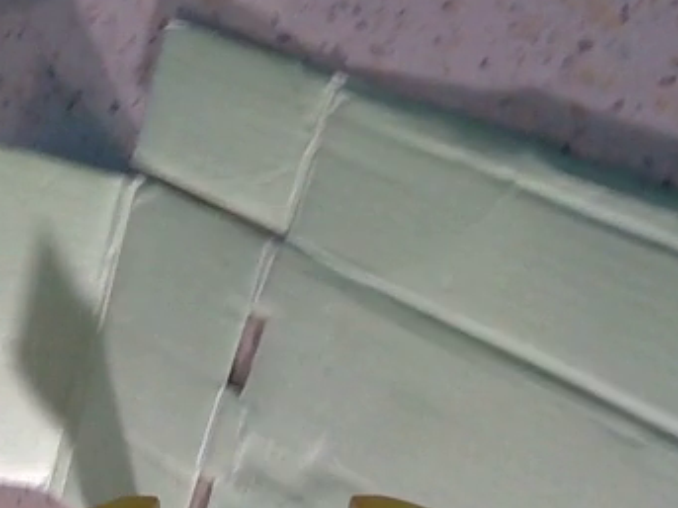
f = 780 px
Is the point at <471, 220> less than 30 centimeters out from the lens? Answer in JSON. -> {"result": true}
How far away does the point at <224, 194> sit from the point where this was shot, in centimetres? Answer in JSON. -> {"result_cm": 17.7}
how far away is the point at <376, 252> from the camera in this shot
I need it in centimetres. Answer in JSON. -> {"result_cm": 16.0}
Need to know the nearer one: the point at <595, 435> or the point at <149, 429>. Answer in JSON. -> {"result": "point at <595, 435>"}
Say the depth of the point at <554, 327>. I need it in centimetres. Answer in JSON. -> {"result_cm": 14.5}
For the log: distance between the point at <437, 394> and the point at <471, 220>, in centimetres? Answer in JSON. -> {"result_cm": 3.5}
What's the depth to the point at <437, 394>, in centimetres? Answer in JSON. -> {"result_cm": 15.8}
